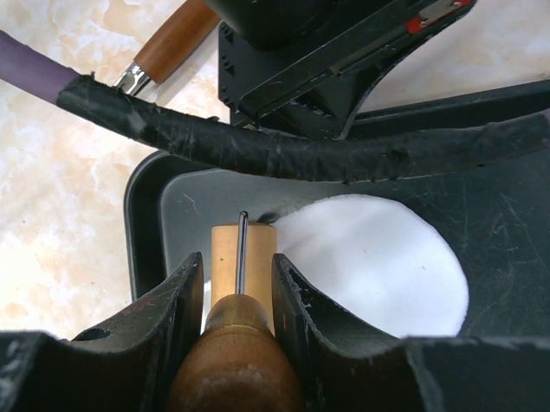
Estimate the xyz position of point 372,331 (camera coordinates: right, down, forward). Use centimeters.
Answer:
(2.0, 2.6, 7.8)

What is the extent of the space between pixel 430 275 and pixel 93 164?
0.831 ft

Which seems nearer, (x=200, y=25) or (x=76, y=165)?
(x=200, y=25)

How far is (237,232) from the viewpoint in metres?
0.202

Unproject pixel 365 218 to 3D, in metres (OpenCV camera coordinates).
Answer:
(0.055, 0.008, 0.236)

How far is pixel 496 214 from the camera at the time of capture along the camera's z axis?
0.233m

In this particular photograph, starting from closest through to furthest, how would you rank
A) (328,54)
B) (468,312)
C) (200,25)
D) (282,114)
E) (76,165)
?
(328,54), (282,114), (468,312), (200,25), (76,165)

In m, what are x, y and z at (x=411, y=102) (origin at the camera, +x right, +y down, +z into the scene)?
(0.087, -0.066, 0.245)

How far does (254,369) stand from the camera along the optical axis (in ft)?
0.237

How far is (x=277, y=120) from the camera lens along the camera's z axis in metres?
0.193

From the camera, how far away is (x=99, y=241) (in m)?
0.283

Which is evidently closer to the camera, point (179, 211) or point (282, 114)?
point (282, 114)

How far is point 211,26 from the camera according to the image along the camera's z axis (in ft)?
0.859

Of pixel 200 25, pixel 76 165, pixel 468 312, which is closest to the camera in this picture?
pixel 468 312

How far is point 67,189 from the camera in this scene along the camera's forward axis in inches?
11.44

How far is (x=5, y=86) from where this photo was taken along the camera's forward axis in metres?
0.306

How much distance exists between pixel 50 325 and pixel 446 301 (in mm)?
292

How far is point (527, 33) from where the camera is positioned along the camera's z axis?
0.234 meters

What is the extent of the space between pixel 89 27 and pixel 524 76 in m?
0.311

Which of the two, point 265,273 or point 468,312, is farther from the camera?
point 468,312

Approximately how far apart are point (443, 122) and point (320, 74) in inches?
4.81

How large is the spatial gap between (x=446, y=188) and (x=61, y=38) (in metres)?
0.314

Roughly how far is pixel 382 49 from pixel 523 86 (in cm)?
13.6
